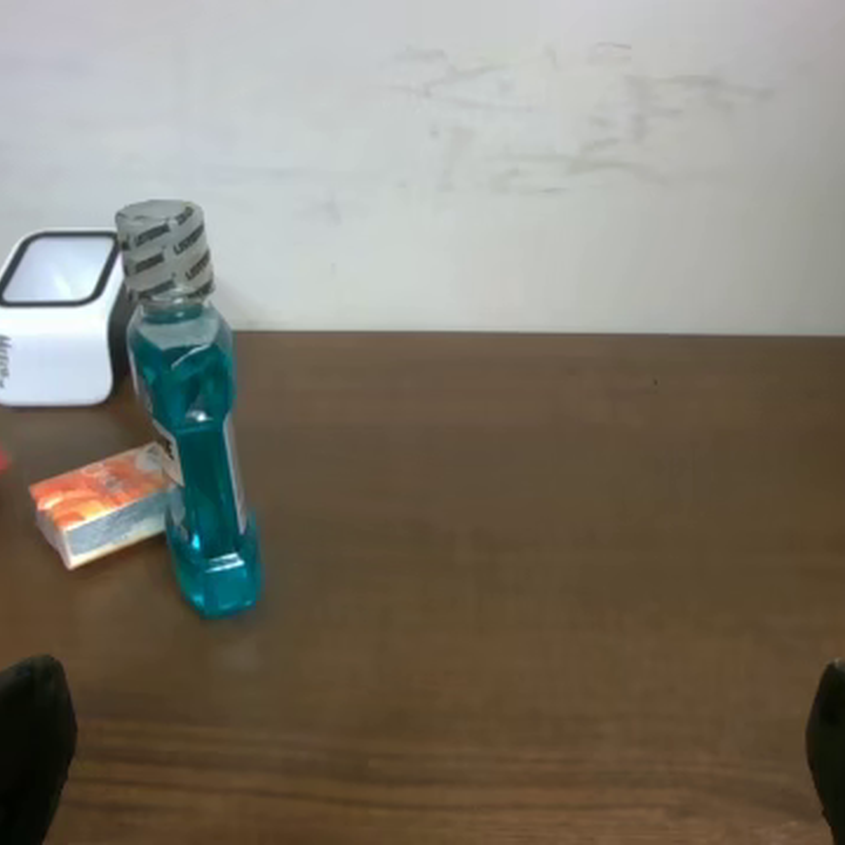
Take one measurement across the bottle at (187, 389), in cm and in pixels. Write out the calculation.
Physical span ≈ 17.7 cm
Endpoints: (156, 200), (225, 614)
Apparent span = √((225 − 156)² + (614 − 200)²) = 420 px
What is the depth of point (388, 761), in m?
0.278
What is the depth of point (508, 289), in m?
0.617
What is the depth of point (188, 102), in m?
0.550
